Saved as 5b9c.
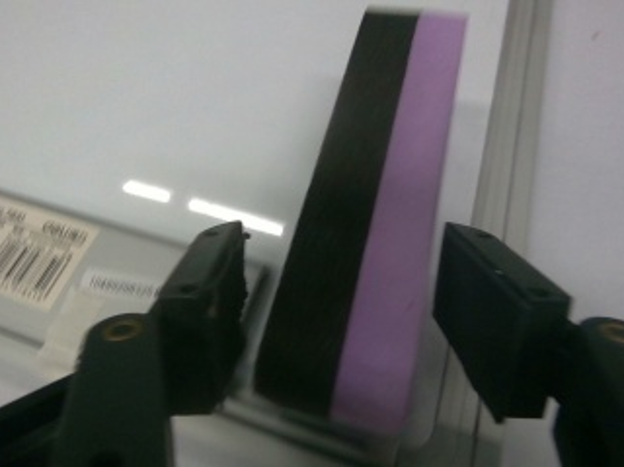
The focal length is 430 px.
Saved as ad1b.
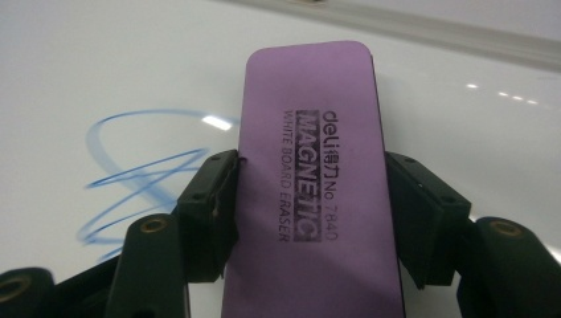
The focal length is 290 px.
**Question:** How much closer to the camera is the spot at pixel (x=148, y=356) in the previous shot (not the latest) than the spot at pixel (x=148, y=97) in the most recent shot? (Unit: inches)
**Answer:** 3.9 in

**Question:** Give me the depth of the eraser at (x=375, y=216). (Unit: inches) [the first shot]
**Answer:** roughly 4.1 in

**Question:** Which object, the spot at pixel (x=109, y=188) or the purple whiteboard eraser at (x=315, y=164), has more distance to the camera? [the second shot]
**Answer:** the spot at pixel (x=109, y=188)

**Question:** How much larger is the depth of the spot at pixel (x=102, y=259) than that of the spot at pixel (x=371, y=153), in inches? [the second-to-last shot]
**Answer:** roughly 0.9 in

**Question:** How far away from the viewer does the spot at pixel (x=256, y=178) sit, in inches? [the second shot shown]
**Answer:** roughly 3.5 in

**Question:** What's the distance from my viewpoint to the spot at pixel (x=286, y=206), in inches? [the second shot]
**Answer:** roughly 3.3 in

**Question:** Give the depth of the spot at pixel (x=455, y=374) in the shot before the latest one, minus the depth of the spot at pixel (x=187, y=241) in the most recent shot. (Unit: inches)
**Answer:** 2.1 in

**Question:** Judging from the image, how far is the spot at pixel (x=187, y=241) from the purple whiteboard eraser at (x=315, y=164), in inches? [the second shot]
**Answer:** roughly 1.6 in

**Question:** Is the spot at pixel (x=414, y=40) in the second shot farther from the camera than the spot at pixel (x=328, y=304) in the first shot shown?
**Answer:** yes

